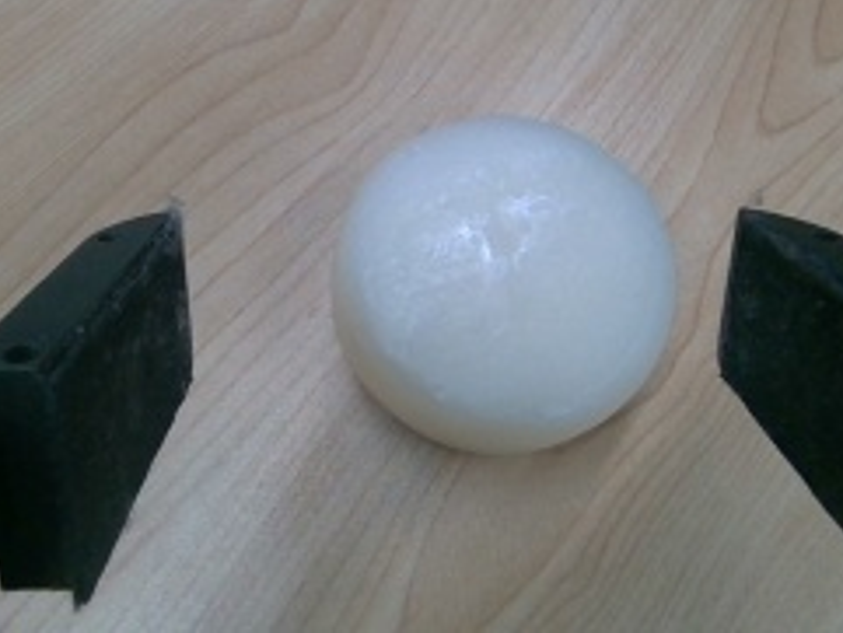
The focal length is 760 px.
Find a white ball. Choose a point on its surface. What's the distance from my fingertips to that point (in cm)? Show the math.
Where the fingertips would meet: pixel (442, 264), depth ≈ 11.4 cm
White ball: pixel (505, 285), depth ≈ 13.5 cm
Ahead = object depth - fingertip depth = 13.5 - 11.4 = 2.1 cm
Right of the fingertips ≈ 1.3 cm
Down from the fingertips ≈ 0.5 cm
Distance = sqrt(ahead^2 + right^2 + down^2) = sqrt(2.1^2 + 1.3^2 + 0.5^2) = 2.5 cm
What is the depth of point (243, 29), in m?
0.21
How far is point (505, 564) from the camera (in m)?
0.15
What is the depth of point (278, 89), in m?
0.20
